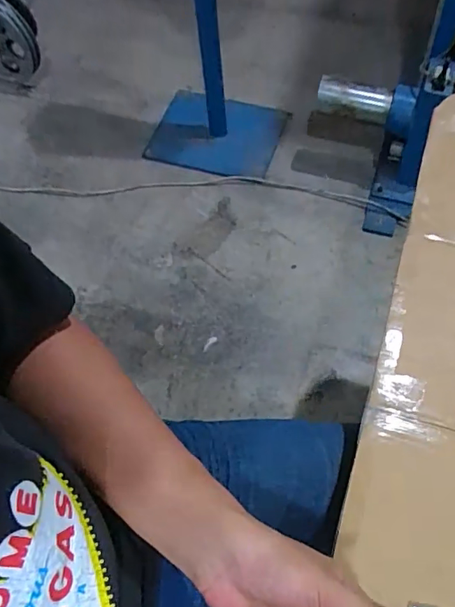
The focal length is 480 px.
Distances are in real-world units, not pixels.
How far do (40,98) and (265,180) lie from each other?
929mm

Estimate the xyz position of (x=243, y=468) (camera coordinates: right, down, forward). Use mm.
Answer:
(19, 179, 500)

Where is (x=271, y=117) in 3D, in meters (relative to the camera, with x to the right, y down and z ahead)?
(0.175, -0.671, 1.891)

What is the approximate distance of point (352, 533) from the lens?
18.12 inches

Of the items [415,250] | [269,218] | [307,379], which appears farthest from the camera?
[269,218]

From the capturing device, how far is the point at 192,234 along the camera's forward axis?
1631 millimetres

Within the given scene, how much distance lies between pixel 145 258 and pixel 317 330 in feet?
1.915

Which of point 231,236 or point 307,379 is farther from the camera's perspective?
point 231,236

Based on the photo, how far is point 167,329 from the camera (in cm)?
145.8

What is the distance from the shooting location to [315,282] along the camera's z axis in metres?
1.562

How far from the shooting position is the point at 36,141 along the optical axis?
1843 millimetres

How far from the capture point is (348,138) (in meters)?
1.751

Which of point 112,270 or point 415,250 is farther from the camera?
point 112,270

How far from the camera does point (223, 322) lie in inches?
57.10

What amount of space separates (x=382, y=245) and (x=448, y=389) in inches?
44.38

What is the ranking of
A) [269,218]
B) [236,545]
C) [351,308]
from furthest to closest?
1. [269,218]
2. [351,308]
3. [236,545]

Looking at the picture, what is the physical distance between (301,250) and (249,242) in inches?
6.83

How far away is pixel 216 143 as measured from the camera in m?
1.863

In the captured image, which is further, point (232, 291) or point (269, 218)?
point (269, 218)

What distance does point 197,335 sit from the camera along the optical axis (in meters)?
1.432

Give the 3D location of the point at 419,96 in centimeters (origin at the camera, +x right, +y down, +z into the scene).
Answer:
(59.9, -62.4, 152.8)

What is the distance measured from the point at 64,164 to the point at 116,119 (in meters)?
0.380

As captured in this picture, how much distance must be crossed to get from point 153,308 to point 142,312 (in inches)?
1.32
